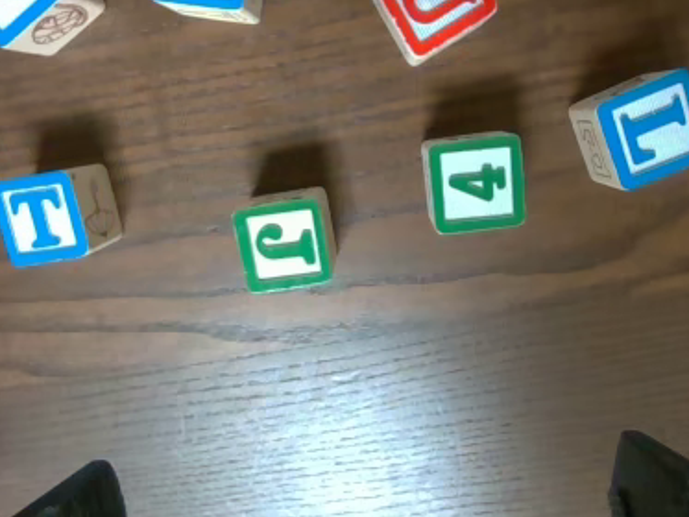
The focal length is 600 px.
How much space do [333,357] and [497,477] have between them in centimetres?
8.9

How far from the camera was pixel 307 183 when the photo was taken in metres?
0.23

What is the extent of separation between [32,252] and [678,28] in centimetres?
23.9

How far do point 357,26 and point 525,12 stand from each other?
5.9cm

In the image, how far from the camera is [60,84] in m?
0.23

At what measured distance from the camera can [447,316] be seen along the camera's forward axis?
0.24 metres

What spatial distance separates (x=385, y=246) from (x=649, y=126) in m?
0.10

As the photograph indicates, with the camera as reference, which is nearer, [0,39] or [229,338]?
[0,39]

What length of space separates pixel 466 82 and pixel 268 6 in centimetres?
7.6

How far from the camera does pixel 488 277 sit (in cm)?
23.4

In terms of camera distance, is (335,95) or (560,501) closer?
(335,95)

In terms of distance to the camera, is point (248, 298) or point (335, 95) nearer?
point (335, 95)

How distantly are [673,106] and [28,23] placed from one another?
0.20 meters

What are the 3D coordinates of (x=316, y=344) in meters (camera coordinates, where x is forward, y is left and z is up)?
(0.245, 0.011, -0.035)

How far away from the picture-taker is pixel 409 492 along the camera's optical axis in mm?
259

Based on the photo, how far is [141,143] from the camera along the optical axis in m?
0.23

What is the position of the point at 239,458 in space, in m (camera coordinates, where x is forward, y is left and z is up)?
(0.260, 0.046, -0.088)

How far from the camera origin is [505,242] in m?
0.23

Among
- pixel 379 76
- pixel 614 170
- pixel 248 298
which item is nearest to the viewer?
pixel 614 170

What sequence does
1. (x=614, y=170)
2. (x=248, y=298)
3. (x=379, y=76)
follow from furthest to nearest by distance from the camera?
1. (x=248, y=298)
2. (x=379, y=76)
3. (x=614, y=170)

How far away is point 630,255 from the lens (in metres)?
0.23

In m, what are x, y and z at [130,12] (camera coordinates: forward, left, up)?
(0.219, 0.077, 0.089)

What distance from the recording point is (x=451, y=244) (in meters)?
0.23
